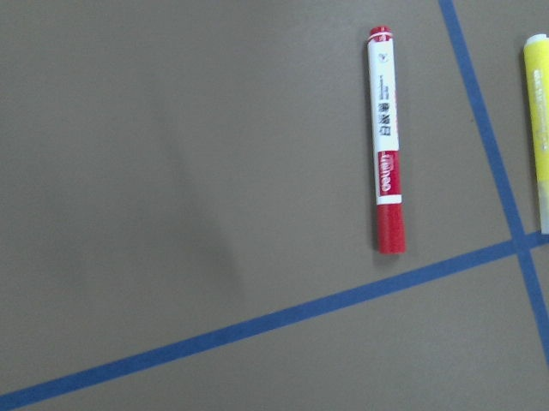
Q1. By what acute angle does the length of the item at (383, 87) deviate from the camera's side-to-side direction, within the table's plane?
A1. 87 degrees

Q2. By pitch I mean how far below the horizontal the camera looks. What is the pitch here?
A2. 85 degrees

